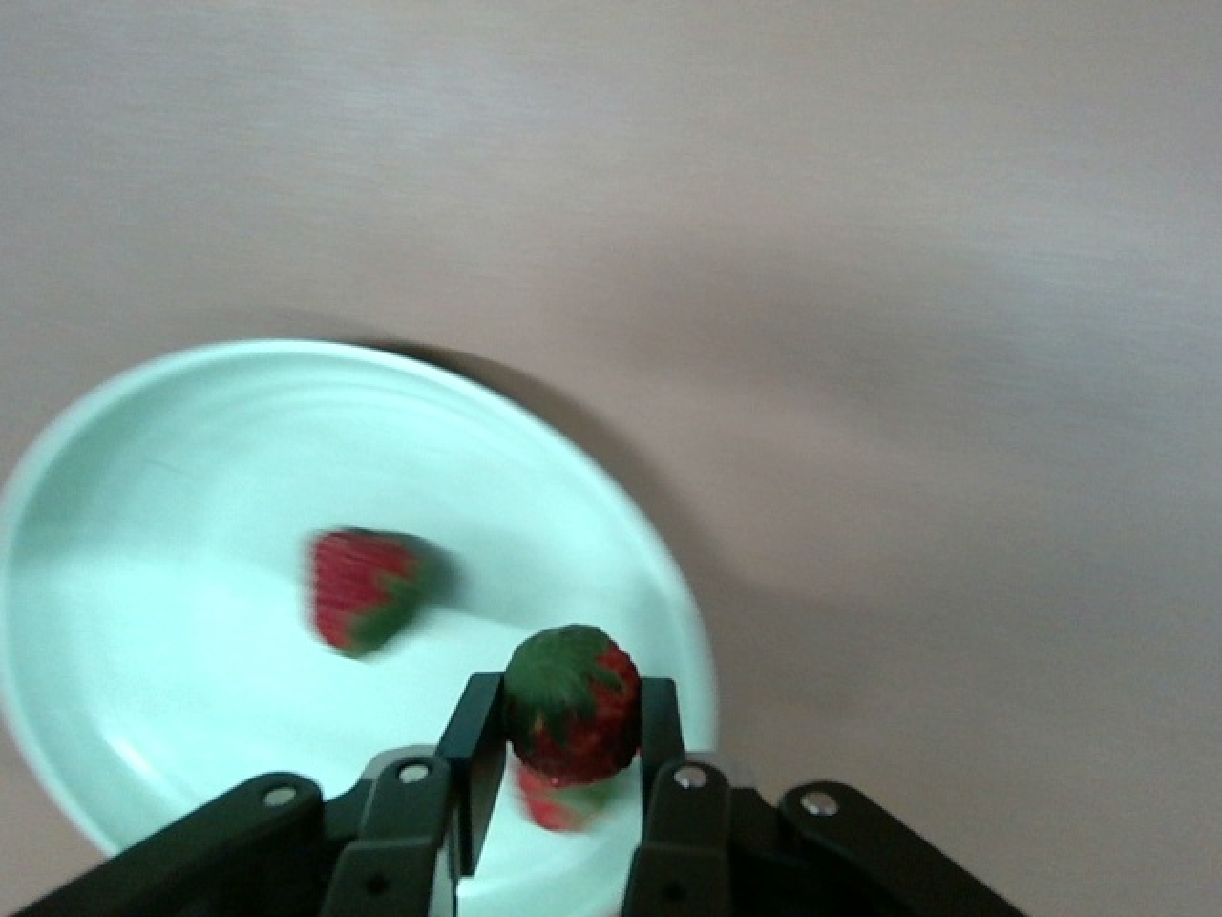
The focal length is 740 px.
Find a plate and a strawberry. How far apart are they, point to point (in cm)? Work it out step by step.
Plate: pixel (134, 478), depth ≈ 20.2 cm
Strawberry: pixel (569, 700), depth ≈ 14.0 cm
Gap across the image ≈ 13.0 cm
Depth gap = 20.2 - 14.0 = 6.2 cm
Total distance = sqrt(gap across the image^2 + depth gap^2) = sqrt(13.0^2 + 6.2^2) = 14.4 cm
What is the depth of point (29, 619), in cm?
20.7
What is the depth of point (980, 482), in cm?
19.6
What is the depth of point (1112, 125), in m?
0.167
